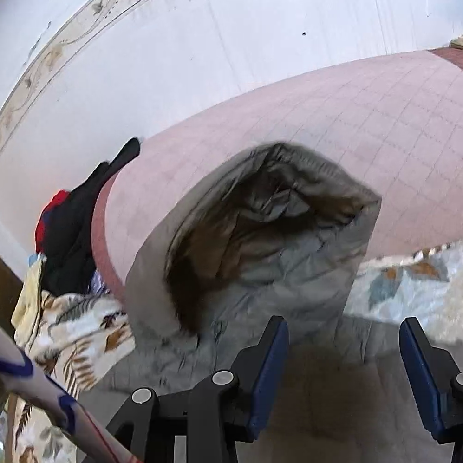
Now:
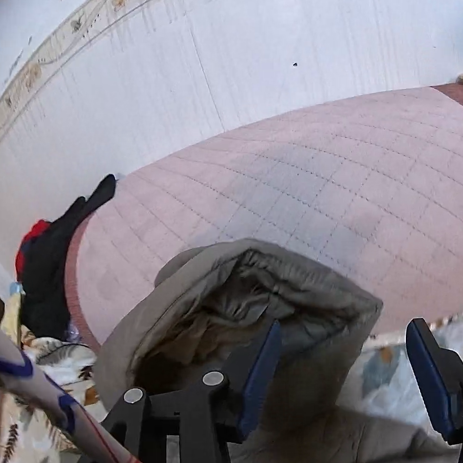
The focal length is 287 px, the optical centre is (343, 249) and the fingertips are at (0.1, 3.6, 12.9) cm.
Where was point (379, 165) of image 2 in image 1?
[378, 106]
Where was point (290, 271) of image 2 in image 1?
[307, 163]
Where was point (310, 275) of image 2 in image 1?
[323, 168]
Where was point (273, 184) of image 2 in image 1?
[290, 124]
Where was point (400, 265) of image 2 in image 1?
[398, 186]
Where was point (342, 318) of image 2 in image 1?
[348, 216]
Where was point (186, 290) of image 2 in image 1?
[222, 177]
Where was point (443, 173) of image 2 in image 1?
[432, 112]
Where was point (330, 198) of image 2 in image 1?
[338, 132]
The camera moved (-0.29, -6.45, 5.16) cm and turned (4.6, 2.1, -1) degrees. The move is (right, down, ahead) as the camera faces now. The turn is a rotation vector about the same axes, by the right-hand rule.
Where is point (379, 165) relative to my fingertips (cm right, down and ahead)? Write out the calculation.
Same point in image 1: (378, 106)
Lens distortion: too large to triangulate
Depth ≈ 30.1 cm
Right of the camera ≈ 3.9 cm
Down from the camera ≈ -9.1 cm
From the fingertips = (right, down, depth) - fingertips = (3.9, -9.1, 30.1) - (0.1, 3.6, 12.9) = (3.8, -12.7, 17.2) cm
Is that point where the fingertips would close? no
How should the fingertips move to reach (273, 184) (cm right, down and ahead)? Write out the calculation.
Same point in image 1: (290, 124)
Lens distortion: too large to triangulate
Depth ≈ 30.4 cm
Right of the camera ≈ -7.8 cm
Down from the camera ≈ -7.2 cm
From the fingertips = (right, down, depth) - fingertips = (-7.8, -7.2, 30.4) - (0.1, 3.6, 12.9) = (-7.9, -10.8, 17.5) cm
Is that point where the fingertips would close? no
